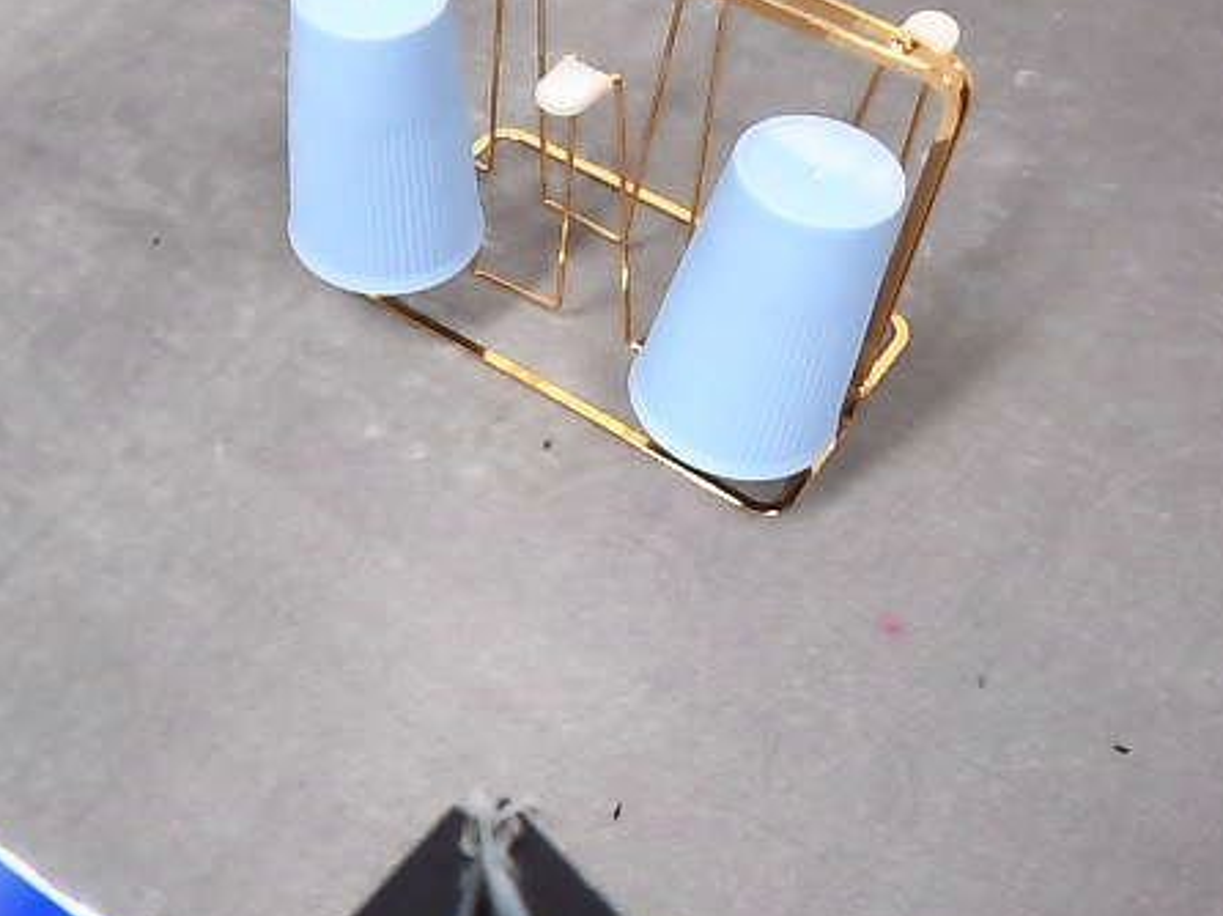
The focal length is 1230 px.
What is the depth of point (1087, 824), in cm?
43.7
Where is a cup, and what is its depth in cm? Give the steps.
Location: (385, 201)
Endpoints: (289, 117), (467, 117)
Size in pixels = 467 - 289 = 178 px
Actual size ≈ 6.6 cm
Depth = focal length × actual size / size in pixels = 1230 × 6.6 / 178 = 45.6 cm
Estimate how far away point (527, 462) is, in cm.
51.4
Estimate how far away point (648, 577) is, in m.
0.487
